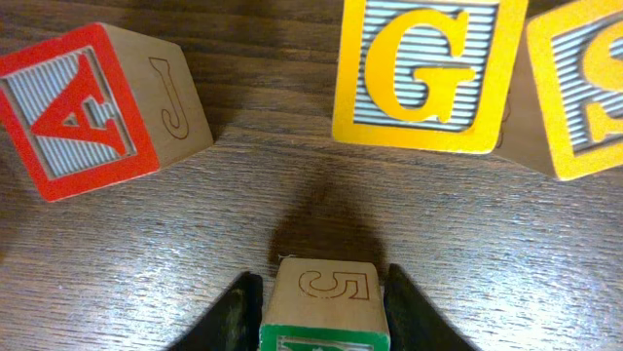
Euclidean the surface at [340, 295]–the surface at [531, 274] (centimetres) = 6.3
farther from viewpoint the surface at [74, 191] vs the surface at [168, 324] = surface at [168, 324]
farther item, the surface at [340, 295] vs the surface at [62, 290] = surface at [62, 290]
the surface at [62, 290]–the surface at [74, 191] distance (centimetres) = 7.3
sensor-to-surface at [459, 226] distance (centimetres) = 9.5
